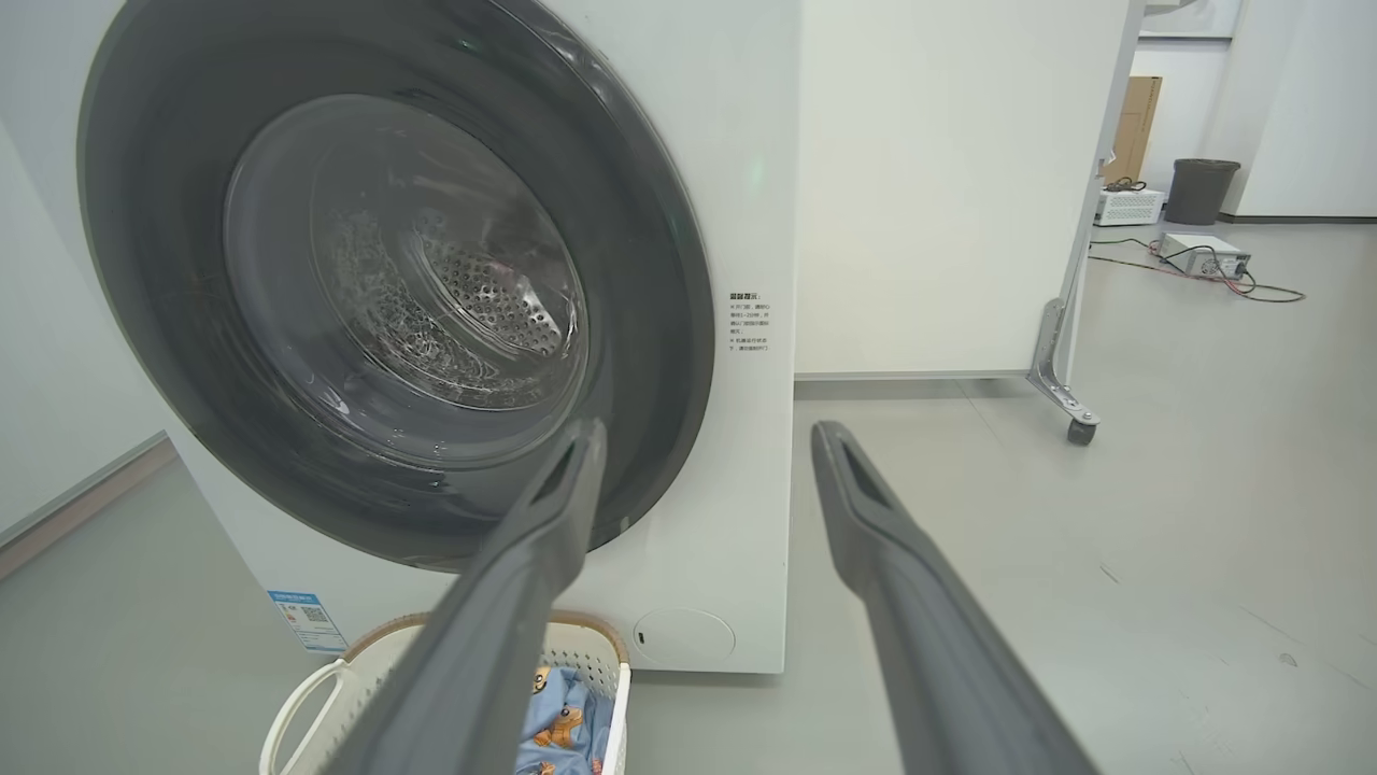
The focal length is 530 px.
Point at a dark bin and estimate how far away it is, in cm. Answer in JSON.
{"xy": [1202, 179], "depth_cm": 236.1}
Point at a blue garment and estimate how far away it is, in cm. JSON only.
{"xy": [566, 728], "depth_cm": 47.4}
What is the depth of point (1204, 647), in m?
0.579
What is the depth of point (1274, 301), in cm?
147.4
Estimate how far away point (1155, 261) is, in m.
1.915
